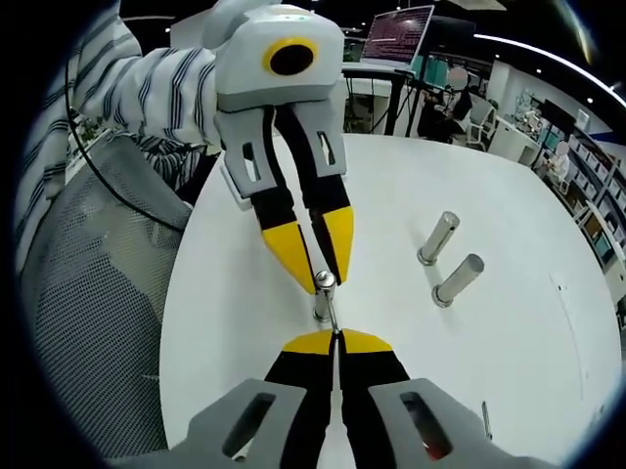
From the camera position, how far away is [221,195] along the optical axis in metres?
0.279

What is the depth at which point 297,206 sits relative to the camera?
10.47 inches

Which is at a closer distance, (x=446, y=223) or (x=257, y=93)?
(x=257, y=93)

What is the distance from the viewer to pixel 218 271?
0.197 metres

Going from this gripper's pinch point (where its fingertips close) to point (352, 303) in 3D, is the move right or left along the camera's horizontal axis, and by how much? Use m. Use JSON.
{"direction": "right", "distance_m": 0.020}

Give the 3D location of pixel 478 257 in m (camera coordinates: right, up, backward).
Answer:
(0.130, -0.015, -0.142)

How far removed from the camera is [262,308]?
176 mm

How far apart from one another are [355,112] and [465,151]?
184.9 centimetres

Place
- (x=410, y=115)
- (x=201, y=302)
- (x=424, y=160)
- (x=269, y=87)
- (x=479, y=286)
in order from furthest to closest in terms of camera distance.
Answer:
(x=410, y=115)
(x=424, y=160)
(x=479, y=286)
(x=201, y=302)
(x=269, y=87)

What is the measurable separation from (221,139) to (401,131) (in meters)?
2.011

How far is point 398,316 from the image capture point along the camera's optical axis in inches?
6.92

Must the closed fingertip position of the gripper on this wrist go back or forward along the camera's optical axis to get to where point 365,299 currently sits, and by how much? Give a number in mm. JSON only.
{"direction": "forward", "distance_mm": 61}

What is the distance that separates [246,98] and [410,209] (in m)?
0.247

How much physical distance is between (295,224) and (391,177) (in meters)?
0.262

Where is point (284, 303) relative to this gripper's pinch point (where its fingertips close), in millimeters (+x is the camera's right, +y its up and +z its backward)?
(-43, 3, -55)

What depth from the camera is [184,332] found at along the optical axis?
149mm

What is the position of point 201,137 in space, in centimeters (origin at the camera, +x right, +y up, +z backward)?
(-12.3, 10.1, -16.0)

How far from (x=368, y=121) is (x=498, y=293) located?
2.319 metres

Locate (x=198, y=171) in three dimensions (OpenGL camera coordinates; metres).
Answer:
(-0.475, 0.252, -0.630)

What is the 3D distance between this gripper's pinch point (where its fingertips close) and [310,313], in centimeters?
5.4

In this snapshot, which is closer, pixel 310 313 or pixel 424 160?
pixel 310 313

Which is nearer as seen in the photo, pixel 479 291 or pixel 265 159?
pixel 265 159

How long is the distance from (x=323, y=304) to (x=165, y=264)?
21.3 centimetres

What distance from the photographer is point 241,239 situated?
226 mm

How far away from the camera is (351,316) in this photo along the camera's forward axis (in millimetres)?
176

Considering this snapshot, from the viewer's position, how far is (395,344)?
6.22 inches

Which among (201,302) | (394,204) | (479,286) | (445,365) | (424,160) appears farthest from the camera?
(424,160)
